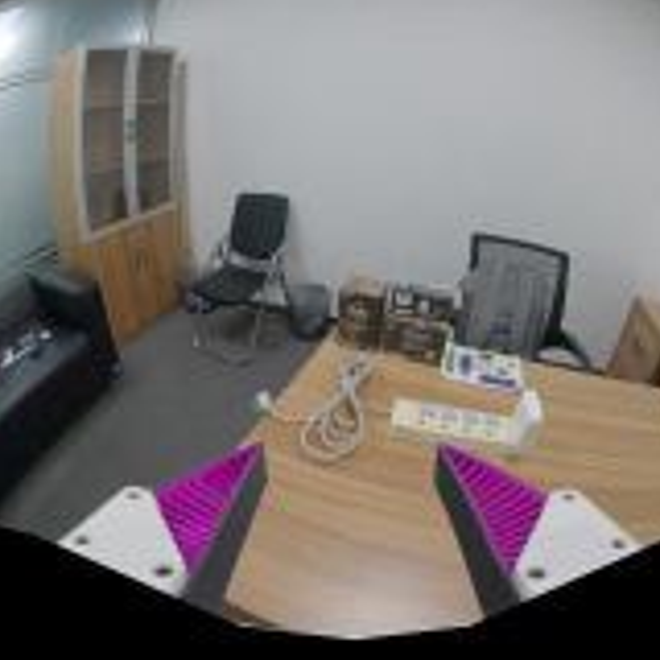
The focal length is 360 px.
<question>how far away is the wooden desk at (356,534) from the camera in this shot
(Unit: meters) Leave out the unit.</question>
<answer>0.45</answer>
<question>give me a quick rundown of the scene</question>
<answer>It's an office with a light wood table in front, holding a power strip with its lead, some small boxes and a printed sheet or packet. Behind it are two chairs, a waste bin and a tall cabinet with glass doors, with a sofa along the left side. Two gripper fingers with magenta ribbed pads show at the bottom.</answer>
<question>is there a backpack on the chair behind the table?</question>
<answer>Yes, a grey backpack is resting on it.</answer>
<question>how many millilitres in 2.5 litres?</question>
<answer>2.5 litres is 2500 millilitres.</answer>
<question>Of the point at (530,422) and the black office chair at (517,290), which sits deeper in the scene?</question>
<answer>black office chair</answer>
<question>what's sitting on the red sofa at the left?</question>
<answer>sofa's black; some small unclear items on it</answer>
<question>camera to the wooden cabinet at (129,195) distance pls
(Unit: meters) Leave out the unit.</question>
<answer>1.74</answer>
